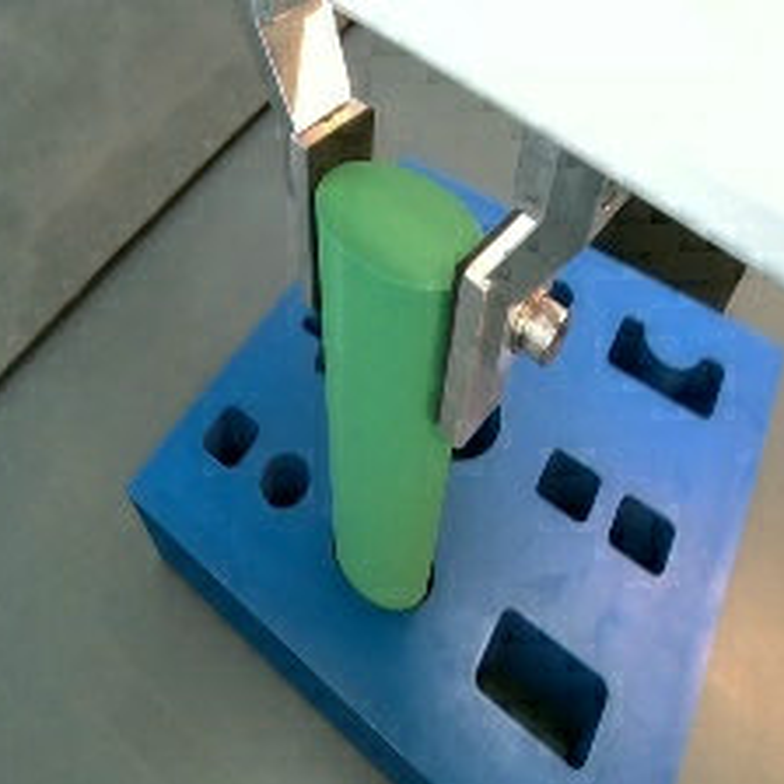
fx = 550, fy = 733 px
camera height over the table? The camera is 9.9in above the table.
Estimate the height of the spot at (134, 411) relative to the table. The spot at (134, 411) is 0.0in above the table.
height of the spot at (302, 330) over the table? Measured up from the table, the spot at (302, 330) is at 1.9in.
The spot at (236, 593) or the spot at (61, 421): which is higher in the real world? Of the spot at (236, 593) and the spot at (61, 421), the spot at (236, 593) is higher.
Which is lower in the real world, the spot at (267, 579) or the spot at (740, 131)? Of the spot at (267, 579) and the spot at (740, 131), the spot at (267, 579) is lower.
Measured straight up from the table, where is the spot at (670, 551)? Measured up from the table, the spot at (670, 551) is at 1.9in.
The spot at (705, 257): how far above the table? Relative to the table, the height of the spot at (705, 257) is 1.2in.
